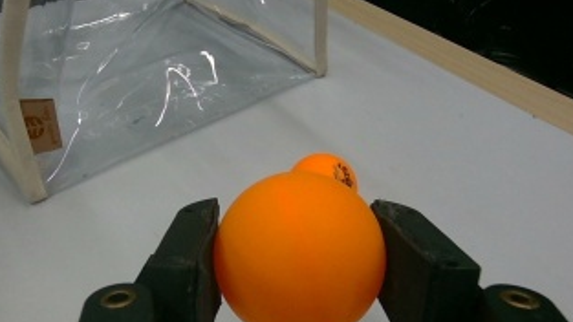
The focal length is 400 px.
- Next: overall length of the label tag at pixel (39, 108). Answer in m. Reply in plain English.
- Taking its longest dimension, the label tag at pixel (39, 108) measures about 0.03 metres.
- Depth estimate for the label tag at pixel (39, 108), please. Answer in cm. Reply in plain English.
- Measured from the camera, the label tag at pixel (39, 108) is 22 centimetres away.
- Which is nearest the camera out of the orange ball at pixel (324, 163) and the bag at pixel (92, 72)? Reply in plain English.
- Of the orange ball at pixel (324, 163) and the bag at pixel (92, 72), the shallower in depth is the orange ball.
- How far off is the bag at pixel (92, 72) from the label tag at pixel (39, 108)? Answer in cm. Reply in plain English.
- The label tag at pixel (39, 108) and the bag at pixel (92, 72) sit about 13 centimetres from each other.
